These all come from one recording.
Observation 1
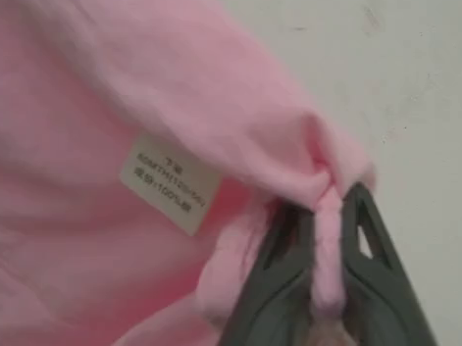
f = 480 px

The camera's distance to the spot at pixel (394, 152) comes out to 11.5 inches.
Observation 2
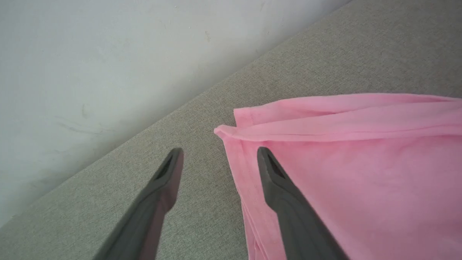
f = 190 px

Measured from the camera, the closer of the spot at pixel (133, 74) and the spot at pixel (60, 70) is the spot at pixel (60, 70).
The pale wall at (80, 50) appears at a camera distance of 7.8 inches.
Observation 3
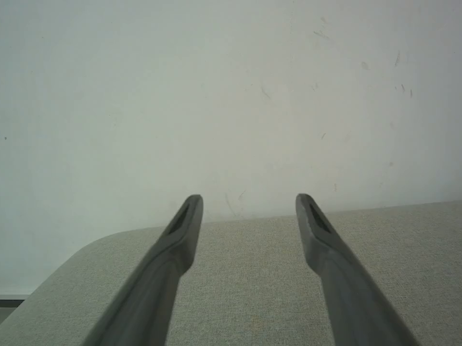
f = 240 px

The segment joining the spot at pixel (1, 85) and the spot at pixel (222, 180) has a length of 20.4 inches.
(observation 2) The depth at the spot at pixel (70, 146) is 12.1 inches.
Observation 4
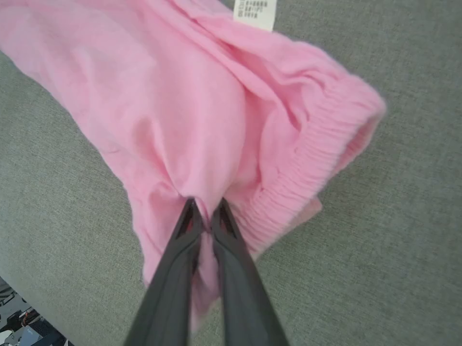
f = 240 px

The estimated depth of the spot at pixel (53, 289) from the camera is 8.0 inches.
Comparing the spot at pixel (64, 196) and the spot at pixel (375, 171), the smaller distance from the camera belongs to the spot at pixel (375, 171).
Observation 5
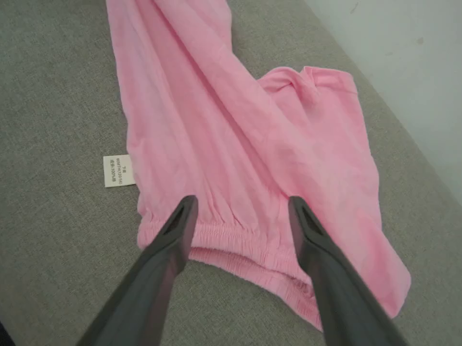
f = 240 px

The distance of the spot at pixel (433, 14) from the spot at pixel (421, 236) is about 12.5 inches.
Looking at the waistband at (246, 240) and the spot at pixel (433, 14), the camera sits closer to the waistband at (246, 240).
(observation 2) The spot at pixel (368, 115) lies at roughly 7.2 inches from the camera.
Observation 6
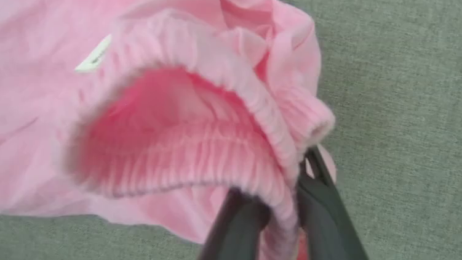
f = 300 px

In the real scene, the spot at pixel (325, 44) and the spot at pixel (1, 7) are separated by 7.5 inches, point to point.
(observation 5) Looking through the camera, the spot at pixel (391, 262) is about 8.4 inches away.
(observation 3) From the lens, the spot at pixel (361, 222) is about 13.8 inches away.
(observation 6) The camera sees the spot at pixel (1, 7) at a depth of 7.4 inches.
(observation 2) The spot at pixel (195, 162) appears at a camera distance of 8.5 inches.
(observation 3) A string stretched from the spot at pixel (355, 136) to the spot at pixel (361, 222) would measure 7.9 inches.
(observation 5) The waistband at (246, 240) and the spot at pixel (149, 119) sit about 5.2 inches from each other.
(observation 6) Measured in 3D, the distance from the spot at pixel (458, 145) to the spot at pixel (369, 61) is 2.9 inches.
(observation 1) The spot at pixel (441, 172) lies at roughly 10.9 inches from the camera.
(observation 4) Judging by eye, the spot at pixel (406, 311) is 5.7 inches from the camera.
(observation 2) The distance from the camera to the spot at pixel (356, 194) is 6.2 inches.
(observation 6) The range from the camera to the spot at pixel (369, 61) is 6.5 inches.
